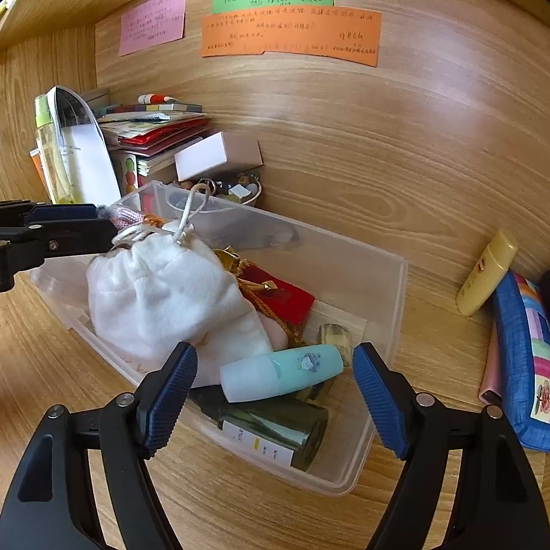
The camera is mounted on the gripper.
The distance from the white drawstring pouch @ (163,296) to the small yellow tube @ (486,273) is 27cm.
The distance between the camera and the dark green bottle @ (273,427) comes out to 12cm.
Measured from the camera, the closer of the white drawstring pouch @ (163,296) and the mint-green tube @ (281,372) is the white drawstring pouch.
